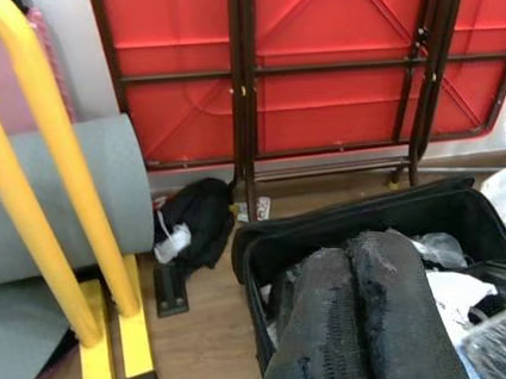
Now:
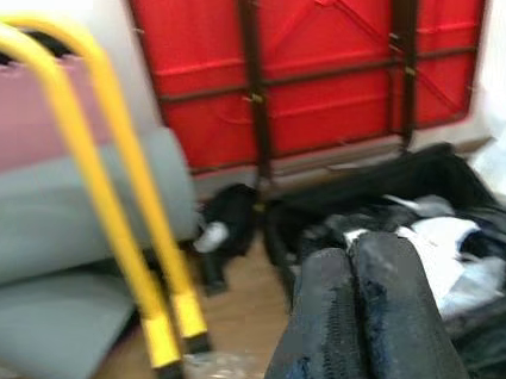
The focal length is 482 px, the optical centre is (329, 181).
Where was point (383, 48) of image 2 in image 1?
[406, 43]
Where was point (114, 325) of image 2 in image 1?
[40, 357]
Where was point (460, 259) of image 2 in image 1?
[467, 322]
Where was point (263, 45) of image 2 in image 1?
[259, 25]
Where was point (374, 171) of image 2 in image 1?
[378, 201]
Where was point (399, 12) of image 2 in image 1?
[433, 3]
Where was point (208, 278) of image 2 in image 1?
[166, 293]
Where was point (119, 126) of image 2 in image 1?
[52, 125]
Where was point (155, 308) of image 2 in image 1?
[92, 334]
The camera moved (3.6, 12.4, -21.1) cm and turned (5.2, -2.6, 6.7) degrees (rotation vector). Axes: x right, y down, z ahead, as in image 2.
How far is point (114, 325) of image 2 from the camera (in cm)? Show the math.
In image 1: (40, 357)
Lens distortion: small
Corrected for the turn = (40, 357) rotated by (-5.2, 2.6, -6.7) degrees = (83, 435)
Parallax in y = 435 - 325 = 110 px
Pixels from centre = 435 - 181 = 254 px
Depth = (focal length × move down - pixels from centre × move ahead) / parallax = (482 × 12.4 - 254 × (-21.1)) / 110 = (5976.8 - (-5359.4)) / 110 = 11336.2 / 110 = 103.1 cm
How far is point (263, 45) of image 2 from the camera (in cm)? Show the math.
In image 1: (259, 25)
Lens distortion: small
Corrected for the turn = (259, 25) rotated by (-5.2, 2.6, -6.7) degrees = (268, 80)
Parallax in y = 80 - 45 = 35 px
Pixels from centre = 80 - 181 = -101 px
Depth = (focal length × move down - pixels from centre × move ahead) / parallax = (482 × 12.4 - (-101) × (-21.1)) / 35 = (5976.8 - 2131.1) / 35 = 3845.7 / 35 = 109.9 cm
